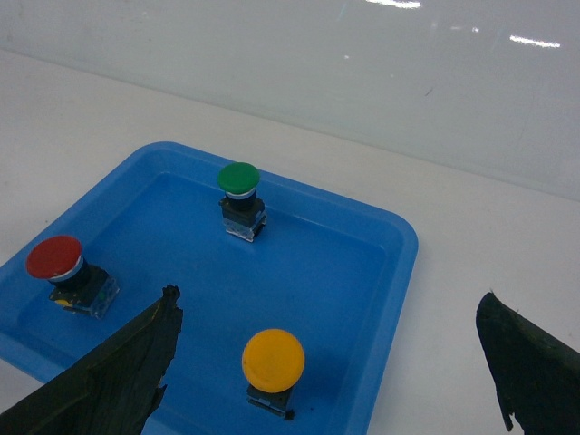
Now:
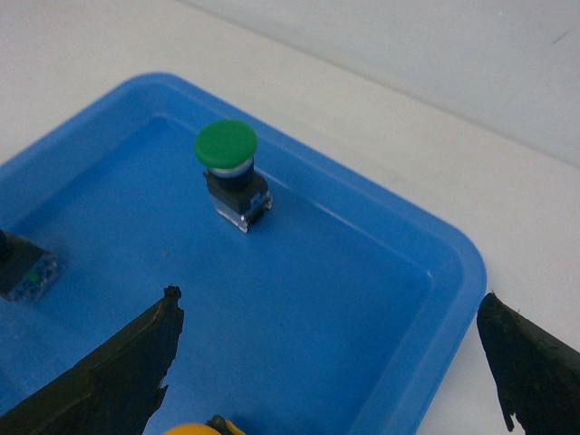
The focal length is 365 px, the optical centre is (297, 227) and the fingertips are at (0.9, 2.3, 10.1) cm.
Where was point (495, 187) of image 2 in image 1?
[412, 189]
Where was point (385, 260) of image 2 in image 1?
[351, 244]
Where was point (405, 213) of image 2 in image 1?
[358, 209]
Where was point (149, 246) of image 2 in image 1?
[181, 263]
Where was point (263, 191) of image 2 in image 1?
[262, 209]
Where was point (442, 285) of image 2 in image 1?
[391, 252]
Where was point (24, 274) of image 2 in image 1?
[98, 292]
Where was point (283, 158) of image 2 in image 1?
[267, 187]
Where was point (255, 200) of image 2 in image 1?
[257, 216]
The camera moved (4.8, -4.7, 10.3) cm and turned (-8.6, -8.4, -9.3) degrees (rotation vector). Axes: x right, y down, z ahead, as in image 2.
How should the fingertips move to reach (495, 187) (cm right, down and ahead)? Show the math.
In image 1: (412, 189)
Lens distortion: small
With the camera's turn undone = (412, 189) rotated by (8.6, 8.4, 9.3) degrees = (488, 154)
Shift in y = 154 - 187 = -33 px
Pixels from centre = 154 - 227 = -73 px
Depth = (focal length * move down - pixels from centre * move ahead) / shift = (365 * (-4.7) - (-73) * 10.3) / (-33) = (-1715.5 - (-751.9)) / (-33) = -963.6 / (-33) = 29.2 cm
Right of the camera = (x - centre x) * depth / focal length = (495 - 297) * 29.2 / 365 = 15.8 cm
Down from the camera = (y - centre y) * depth / focal length = (187 - 227) * 29.2 / 365 = -3.2 cm
From the fingertips = (right, down, depth) - fingertips = (15.8, -3.2, 29.2) - (0.9, 2.3, 10.1) = (14.9, -5.5, 19.1) cm
Between the fingers? no
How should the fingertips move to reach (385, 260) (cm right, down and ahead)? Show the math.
In image 1: (351, 244)
Lens distortion: small
With the camera's turn undone = (351, 244) rotated by (8.6, 8.4, 9.3) degrees = (408, 202)
Shift in y = 202 - 260 = -58 px
Pixels from centre = 202 - 227 = -25 px
Depth = (focal length * move down - pixels from centre * move ahead) / shift = (365 * (-4.7) - (-25) * 10.3) / (-58) = (-1715.5 - (-257.5)) / (-58) = -1458 / (-58) = 25.1 cm
Right of the camera = (x - centre x) * depth / focal length = (385 - 297) * 25.1 / 365 = 6.1 cm
Down from the camera = (y - centre y) * depth / focal length = (260 - 227) * 25.1 / 365 = 2.3 cm
From the fingertips = (right, down, depth) - fingertips = (6.1, 2.3, 25.1) - (0.9, 2.3, 10.1) = (5.2, 0.0, 15.0) cm
Between the fingers? no
